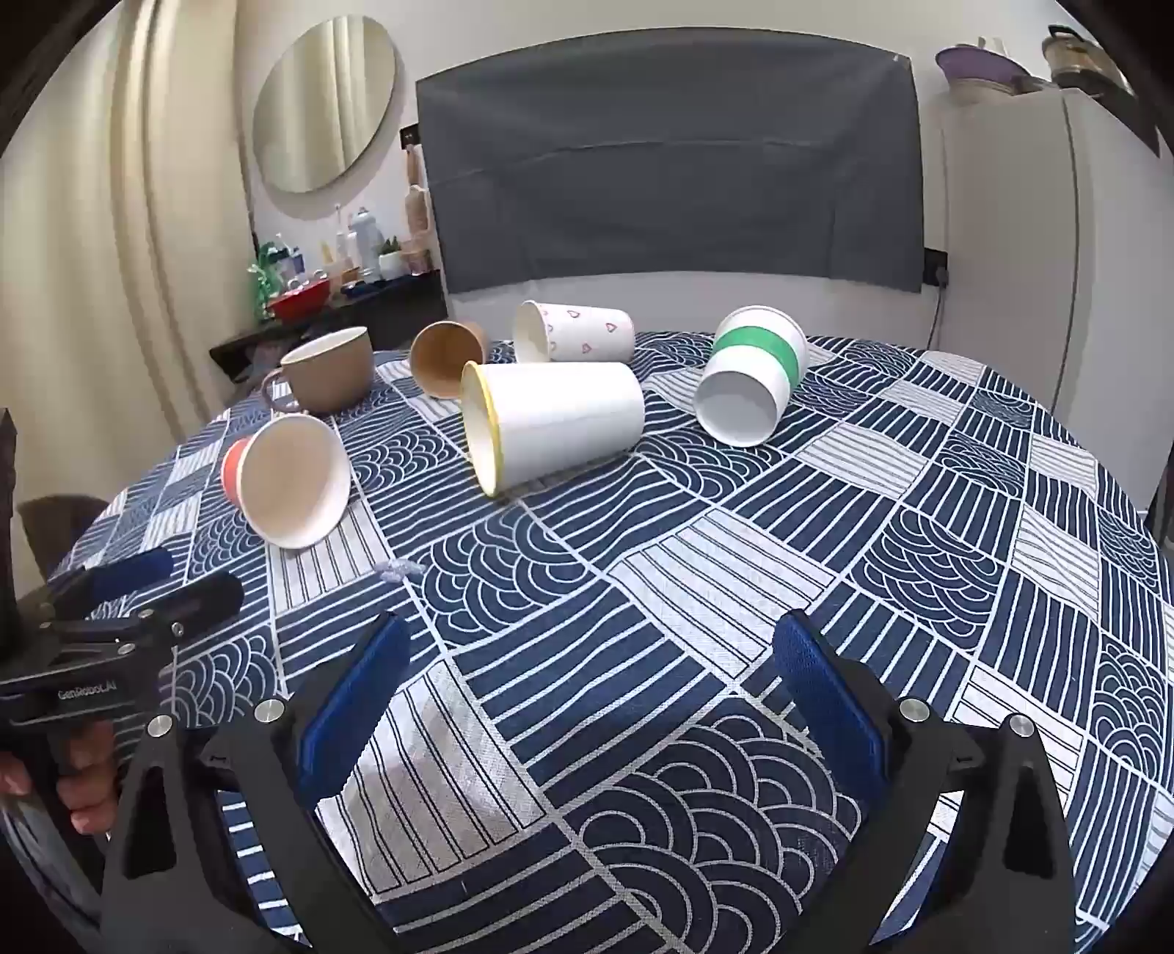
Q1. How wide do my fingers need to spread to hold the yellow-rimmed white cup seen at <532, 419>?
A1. Roughly 5.9 cm.

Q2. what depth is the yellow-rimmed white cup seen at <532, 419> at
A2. Roughly 21.7 cm.

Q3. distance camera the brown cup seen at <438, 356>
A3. Roughly 39.2 cm.

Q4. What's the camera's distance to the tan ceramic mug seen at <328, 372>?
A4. Roughly 37.5 cm.

